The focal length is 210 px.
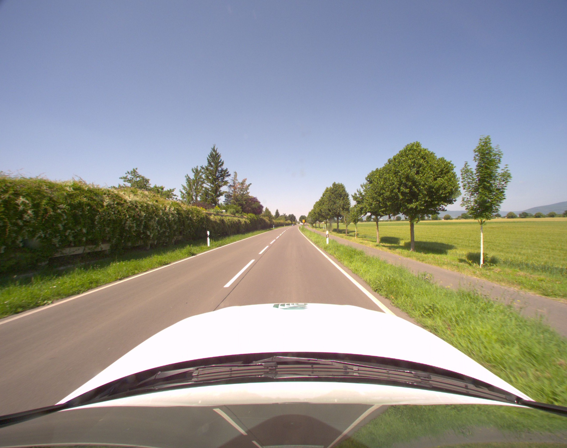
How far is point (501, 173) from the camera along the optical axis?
403 inches

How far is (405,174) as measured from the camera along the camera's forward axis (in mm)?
14807

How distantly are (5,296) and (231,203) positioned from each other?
35.8 metres

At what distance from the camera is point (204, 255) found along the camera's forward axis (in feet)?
36.2

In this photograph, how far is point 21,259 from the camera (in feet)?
19.3

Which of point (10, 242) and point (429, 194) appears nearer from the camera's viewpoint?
point (10, 242)

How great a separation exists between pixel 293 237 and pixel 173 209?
1339cm

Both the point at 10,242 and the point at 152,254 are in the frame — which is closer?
the point at 10,242

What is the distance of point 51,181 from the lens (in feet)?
22.7

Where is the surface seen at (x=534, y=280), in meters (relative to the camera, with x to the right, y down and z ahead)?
(9.08, 2.10, 7.79)

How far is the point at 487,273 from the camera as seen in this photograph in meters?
8.69

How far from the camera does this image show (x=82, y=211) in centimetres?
759

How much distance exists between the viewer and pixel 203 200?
120 feet

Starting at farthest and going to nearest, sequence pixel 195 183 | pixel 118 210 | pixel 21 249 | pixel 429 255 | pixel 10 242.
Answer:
pixel 195 183, pixel 429 255, pixel 118 210, pixel 21 249, pixel 10 242

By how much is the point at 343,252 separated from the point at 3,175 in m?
11.1

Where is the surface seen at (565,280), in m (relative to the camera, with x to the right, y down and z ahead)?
(10.86, 2.24, 8.30)

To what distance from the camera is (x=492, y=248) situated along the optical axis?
1635 centimetres

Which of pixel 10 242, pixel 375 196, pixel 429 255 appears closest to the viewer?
pixel 10 242

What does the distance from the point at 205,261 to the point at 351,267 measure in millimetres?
5992

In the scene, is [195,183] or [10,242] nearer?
[10,242]

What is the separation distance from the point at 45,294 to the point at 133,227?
5703 mm

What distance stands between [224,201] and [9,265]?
38448mm

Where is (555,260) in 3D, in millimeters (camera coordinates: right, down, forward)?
(13574, 1886, 10722)
